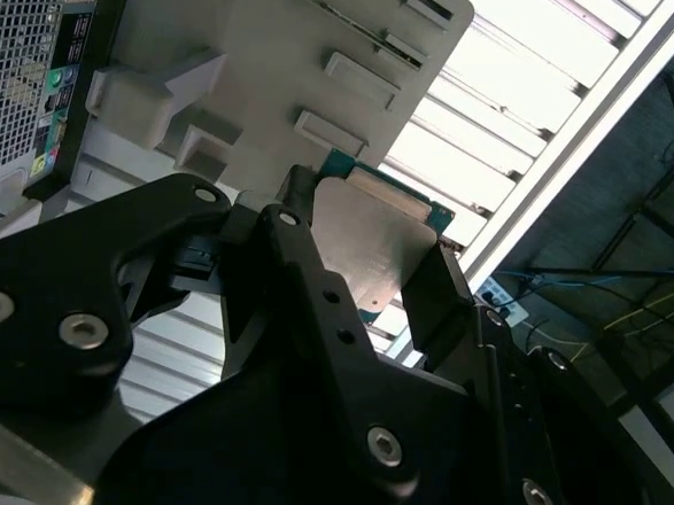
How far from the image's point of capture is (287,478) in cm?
6.1

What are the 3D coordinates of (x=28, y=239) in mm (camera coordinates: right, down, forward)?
(-48, -2, 71)

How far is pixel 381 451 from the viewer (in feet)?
0.200

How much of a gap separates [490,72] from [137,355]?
1.432 feet

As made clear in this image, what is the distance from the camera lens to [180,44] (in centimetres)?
32.5

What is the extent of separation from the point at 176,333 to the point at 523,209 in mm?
357

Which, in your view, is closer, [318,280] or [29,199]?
[318,280]

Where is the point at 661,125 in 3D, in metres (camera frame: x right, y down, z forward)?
(0.836, -0.327, 1.148)

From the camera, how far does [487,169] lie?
0.377 meters

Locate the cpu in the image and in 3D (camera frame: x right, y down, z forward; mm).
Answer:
[374, 242], at (12, -3, 142)

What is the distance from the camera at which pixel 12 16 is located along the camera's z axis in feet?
0.762

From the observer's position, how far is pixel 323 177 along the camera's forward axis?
13.5 cm

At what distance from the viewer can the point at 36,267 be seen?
67 millimetres

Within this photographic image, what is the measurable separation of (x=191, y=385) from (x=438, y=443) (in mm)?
482

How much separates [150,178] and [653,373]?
5.870ft

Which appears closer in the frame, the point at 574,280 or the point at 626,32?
the point at 626,32

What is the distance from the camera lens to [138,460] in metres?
0.054

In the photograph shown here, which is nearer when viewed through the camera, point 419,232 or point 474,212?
point 419,232
